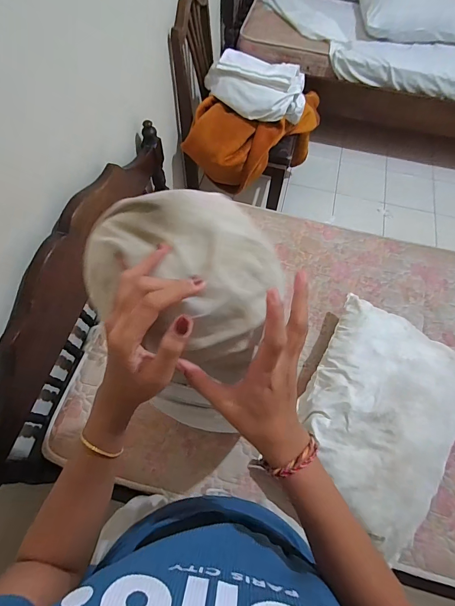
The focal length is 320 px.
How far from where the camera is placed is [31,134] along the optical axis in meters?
0.672

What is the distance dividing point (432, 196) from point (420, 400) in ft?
5.650

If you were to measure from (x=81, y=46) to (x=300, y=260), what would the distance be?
845 mm

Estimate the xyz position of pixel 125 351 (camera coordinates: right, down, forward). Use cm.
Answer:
(-7.8, 3.7, 24.6)

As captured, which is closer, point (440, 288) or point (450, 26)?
point (440, 288)

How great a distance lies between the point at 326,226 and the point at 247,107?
585 mm

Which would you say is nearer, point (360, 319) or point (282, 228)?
point (360, 319)

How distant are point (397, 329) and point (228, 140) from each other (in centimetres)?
98.5

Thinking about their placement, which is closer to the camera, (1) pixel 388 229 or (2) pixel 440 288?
(2) pixel 440 288

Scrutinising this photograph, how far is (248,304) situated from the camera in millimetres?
281

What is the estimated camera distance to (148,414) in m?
0.855

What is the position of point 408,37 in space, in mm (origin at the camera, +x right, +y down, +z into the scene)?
(1010, -1482, 1795)

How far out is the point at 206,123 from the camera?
128.3 cm

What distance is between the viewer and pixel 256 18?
1.806m

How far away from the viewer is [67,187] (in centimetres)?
80.4

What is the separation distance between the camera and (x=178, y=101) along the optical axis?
133.6 centimetres

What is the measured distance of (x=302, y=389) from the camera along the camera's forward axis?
0.930 m

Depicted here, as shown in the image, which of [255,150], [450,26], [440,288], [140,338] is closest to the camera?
[140,338]

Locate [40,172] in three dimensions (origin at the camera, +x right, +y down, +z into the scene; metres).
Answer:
(-0.415, -0.292, 0.715)

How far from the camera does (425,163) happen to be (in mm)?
2117

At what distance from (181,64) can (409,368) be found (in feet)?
4.334

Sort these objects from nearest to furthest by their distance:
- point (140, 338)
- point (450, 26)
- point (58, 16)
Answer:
1. point (140, 338)
2. point (58, 16)
3. point (450, 26)

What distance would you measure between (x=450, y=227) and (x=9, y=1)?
2.202m
